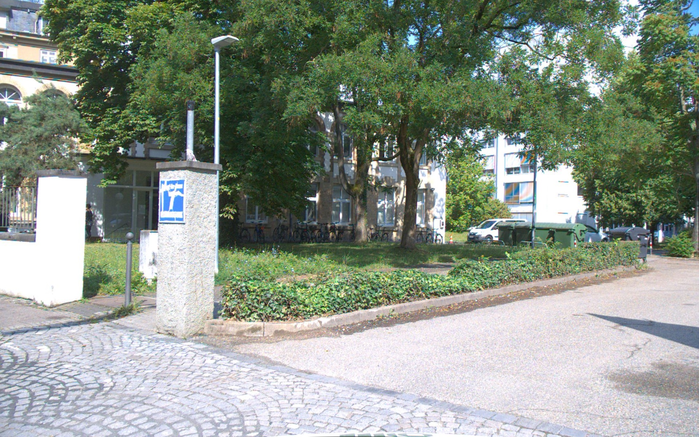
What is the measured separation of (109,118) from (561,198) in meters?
48.2

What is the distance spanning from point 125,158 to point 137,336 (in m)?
18.8

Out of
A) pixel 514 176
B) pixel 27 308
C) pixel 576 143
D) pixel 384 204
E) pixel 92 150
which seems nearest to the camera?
pixel 27 308

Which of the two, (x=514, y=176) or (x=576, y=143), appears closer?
(x=576, y=143)

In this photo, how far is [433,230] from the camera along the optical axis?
112 ft

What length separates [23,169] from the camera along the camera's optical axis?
21286 millimetres

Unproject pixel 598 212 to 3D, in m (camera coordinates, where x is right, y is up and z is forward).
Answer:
(18.35, 0.20, 44.37)

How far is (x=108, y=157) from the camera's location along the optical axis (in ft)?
80.4

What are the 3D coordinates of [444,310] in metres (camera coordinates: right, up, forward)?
(1.40, -1.42, 9.18)

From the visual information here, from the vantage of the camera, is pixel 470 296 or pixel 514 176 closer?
pixel 470 296

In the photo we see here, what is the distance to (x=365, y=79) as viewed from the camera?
12.3m

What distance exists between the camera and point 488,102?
12.8m

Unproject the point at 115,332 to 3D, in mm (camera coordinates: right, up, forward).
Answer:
(-2821, -1313, 6906)

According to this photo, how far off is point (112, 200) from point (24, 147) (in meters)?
7.61

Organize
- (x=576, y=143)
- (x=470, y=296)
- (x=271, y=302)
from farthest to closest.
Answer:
(x=576, y=143)
(x=470, y=296)
(x=271, y=302)

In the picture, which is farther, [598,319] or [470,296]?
[470,296]

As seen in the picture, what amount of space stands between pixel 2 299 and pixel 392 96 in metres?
7.88

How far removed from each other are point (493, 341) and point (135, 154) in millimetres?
23603

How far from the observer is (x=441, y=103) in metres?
12.9

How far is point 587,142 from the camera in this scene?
16.5 meters

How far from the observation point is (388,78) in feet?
40.7

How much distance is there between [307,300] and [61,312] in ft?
11.2

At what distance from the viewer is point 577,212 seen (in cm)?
6151
